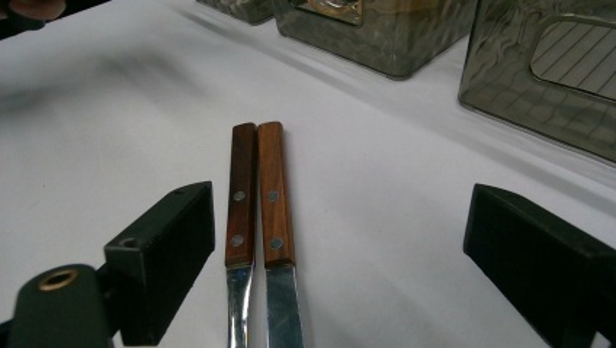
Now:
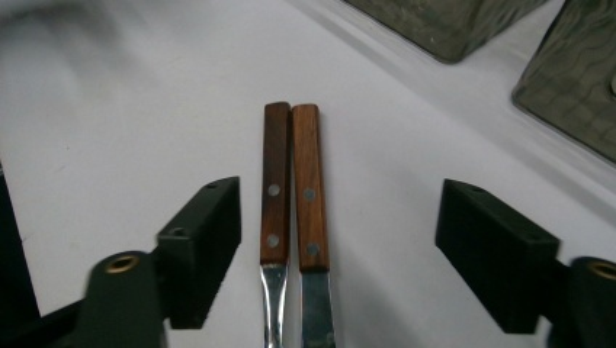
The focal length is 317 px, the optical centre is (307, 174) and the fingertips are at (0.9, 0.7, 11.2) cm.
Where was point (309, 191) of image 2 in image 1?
[273, 193]
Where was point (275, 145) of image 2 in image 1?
[241, 159]
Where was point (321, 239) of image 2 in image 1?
[285, 234]
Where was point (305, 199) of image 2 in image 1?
[269, 200]
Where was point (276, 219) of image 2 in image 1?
[241, 221]
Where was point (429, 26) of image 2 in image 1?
[379, 53]
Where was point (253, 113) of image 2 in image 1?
[223, 138]
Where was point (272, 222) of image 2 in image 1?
[237, 224]
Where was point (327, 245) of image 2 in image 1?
[292, 242]
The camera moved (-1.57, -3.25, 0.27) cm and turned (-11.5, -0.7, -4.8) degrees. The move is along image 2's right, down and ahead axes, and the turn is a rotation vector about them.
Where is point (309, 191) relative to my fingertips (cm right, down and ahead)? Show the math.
In image 1: (273, 193)
Lens distortion: small
Without the rotation = (273, 193) rotated by (11.5, 0.7, 4.8) degrees = (278, 126)
Disparity in y = 126 - 191 = -65 px
Pixels from centre = 126 - 174 = -48 px
Depth = (focal length * move down - pixels from centre * move ahead) / disparity = (317 * (-3.25) - (-48) * 0.27) / (-65) = (-1030.25 - (-12.96)) / (-65) = -1017.29 / (-65) = 15.7 cm
Right of the camera = (x - centre x) * depth / focal length = (309 - 307) * 15.7 / 317 = 0.1 cm
Down from the camera = (y - centre y) * depth / focal length = (191 - 174) * 15.7 / 317 = 0.8 cm
From the fingertips = (right, down, depth) - fingertips = (0.1, 0.8, 15.7) - (0.9, 0.7, 11.2) = (-0.8, 0.1, 4.5) cm
Would the fingertips close on that exact spot? no
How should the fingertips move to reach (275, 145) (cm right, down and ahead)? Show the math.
In image 1: (241, 159)
Lens distortion: small
Without the rotation = (241, 159) rotated by (11.5, 0.7, 4.8) degrees = (247, 88)
Disparity in y = 88 - 145 = -57 px
Pixels from centre = 88 - 174 = -86 px
Depth = (focal length * move down - pixels from centre * move ahead) / disparity = (317 * (-3.25) - (-86) * 0.27) / (-57) = (-1030.25 - (-23.22)) / (-57) = -1007.03 / (-57) = 17.7 cm
Right of the camera = (x - centre x) * depth / focal length = (275 - 307) * 17.7 / 317 = -1.8 cm
Down from the camera = (y - centre y) * depth / focal length = (145 - 174) * 17.7 / 317 = -1.6 cm
From the fingertips = (right, down, depth) - fingertips = (-1.8, -1.6, 17.7) - (0.9, 0.7, 11.2) = (-2.7, -2.3, 6.5) cm
Would the fingertips close on that exact spot? no
